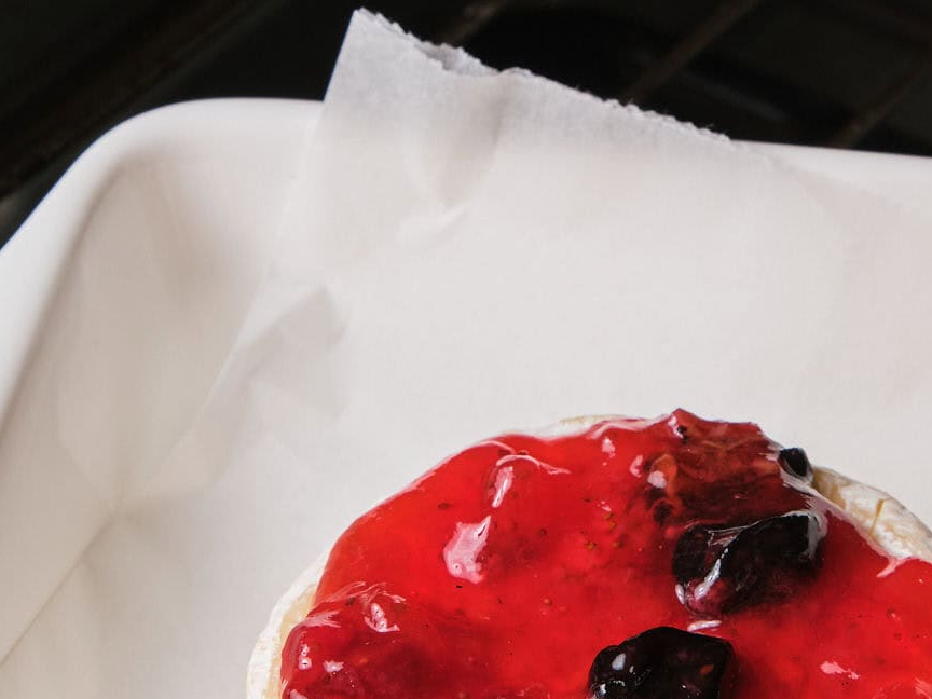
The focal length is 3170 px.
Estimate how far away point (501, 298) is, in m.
0.522
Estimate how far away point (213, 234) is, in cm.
52.7
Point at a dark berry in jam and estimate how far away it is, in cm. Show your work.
Location: (747, 562)
Edges: (674, 585), (826, 534)
Apparent size = sqrt((826 - 674)^2 + (585 - 534)^2) = 160 px
True size: about 2.2 cm
Distance from the camera = focal length * true size / apparent size = 3170 * 2.2 / 160 = 43.6 cm
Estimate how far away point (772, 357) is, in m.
0.516
